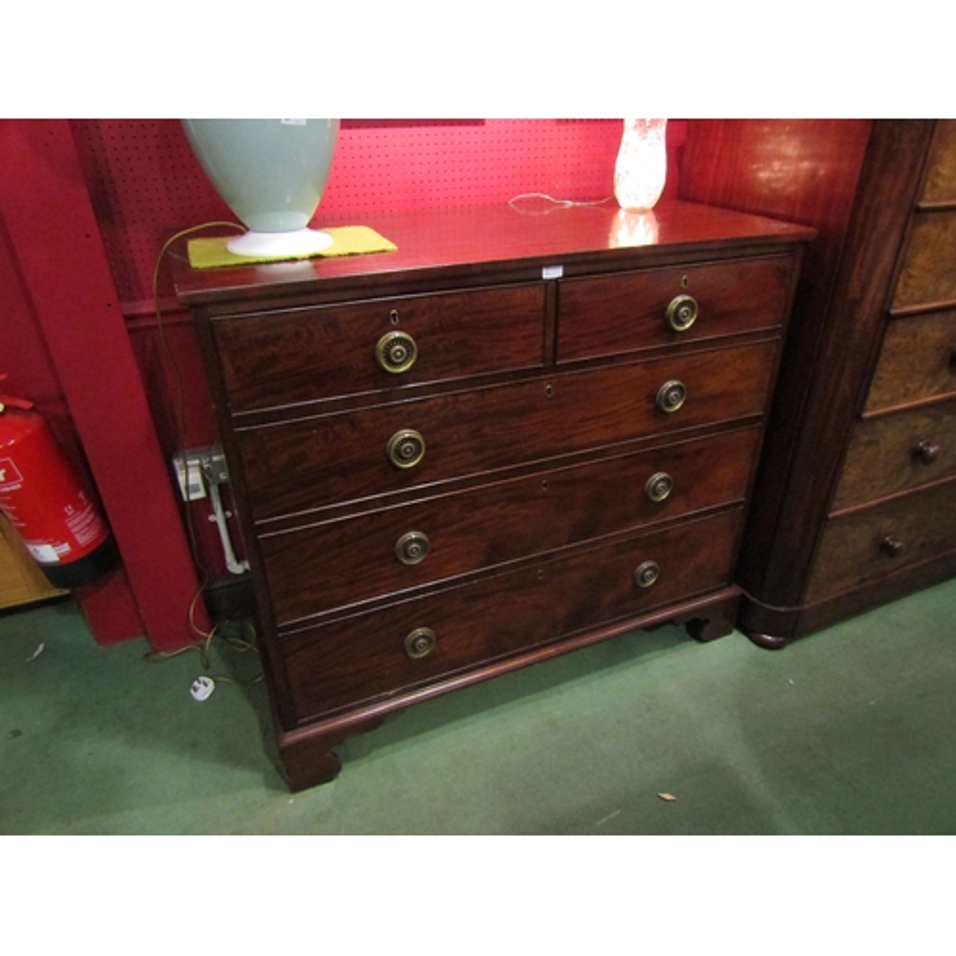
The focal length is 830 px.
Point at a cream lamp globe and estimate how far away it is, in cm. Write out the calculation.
Position in the image: (268, 178)
Endpoints: (234, 119), (312, 253)
Span in the image = sqrt((312 - 234)**2 + (253 - 119)**2) = 155 px
True span ~ 25.6 cm
Distance = focal length * true span / span in the image = 830 * 25.6 / 155 = 137.1 cm
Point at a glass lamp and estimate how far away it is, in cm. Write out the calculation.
Position in the image: (641, 165)
Endpoints: (633, 211), (647, 121)
Span in the image = sqrt((647 - 633)**2 + (211 - 121)**2) = 91 px
True span ~ 19.3 cm
Distance = focal length * true span / span in the image = 830 * 19.3 / 91 = 176.0 cm
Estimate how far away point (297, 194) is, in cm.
141.1
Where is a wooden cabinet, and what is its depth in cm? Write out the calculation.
Position in the image: (488, 444)
Endpoints: (253, 576), (809, 232)
Span in the image = sqrt((809 - 253)**2 + (576 - 232)**2) = 654 px
True span ~ 125.0 cm
Distance = focal length * true span / span in the image = 830 * 125.0 / 654 = 158.6 cm
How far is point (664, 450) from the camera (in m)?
1.750
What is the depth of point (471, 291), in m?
1.420
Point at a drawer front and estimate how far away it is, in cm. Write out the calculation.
Position in the image: (492, 427)
Endpoints: (247, 477), (771, 369)
Span in the image = sqrt((771 - 247)**2 + (477 - 369)**2) = 535 px
True span ~ 99.4 cm
Distance = focal length * true span / span in the image = 830 * 99.4 / 535 = 154.2 cm
